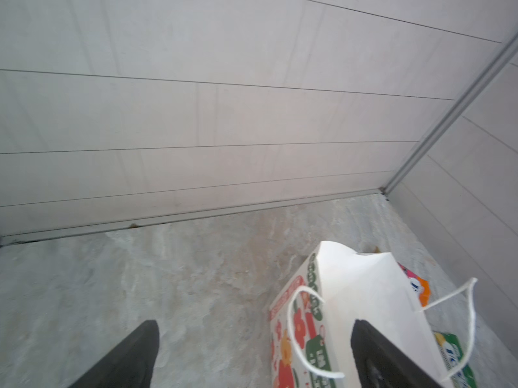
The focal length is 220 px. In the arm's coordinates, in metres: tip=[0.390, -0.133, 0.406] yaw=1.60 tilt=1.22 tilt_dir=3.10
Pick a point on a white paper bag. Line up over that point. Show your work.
White paper bag: at (357, 286)
Spot straight below the gripper: below the picture
Offset right in the picture ≈ 0.201 m
Offset up in the picture ≈ 0.117 m
Picture right, in the arm's axes = (cos(yaw), sin(yaw)) = (cos(1.60), sin(1.60)) = (-0.029, 1.000)
Picture up, in the arm's axes = (-sin(yaw), cos(yaw)) = (-1.000, -0.029)
Move = offset right × picture right + offset up × picture up = 0.201 × (-0.029, 1.000) + 0.117 × (-1.000, -0.029) = (-0.123, 0.198) m
Target = tip + move = (0.390, -0.133) + (-0.123, 0.198) = (0.267, 0.065) m
Distance to move = √((-0.123)² + 0.198²) = 0.233 m
Lined up before moving (within 0.02 m)? 0.233 ≥ 0.02, so no
